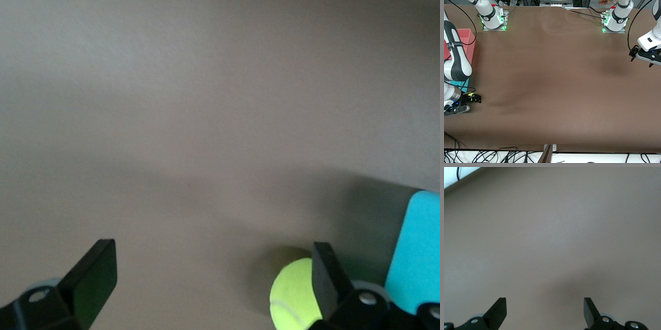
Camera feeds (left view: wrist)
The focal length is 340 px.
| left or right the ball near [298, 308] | right |
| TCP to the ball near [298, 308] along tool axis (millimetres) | 69 |
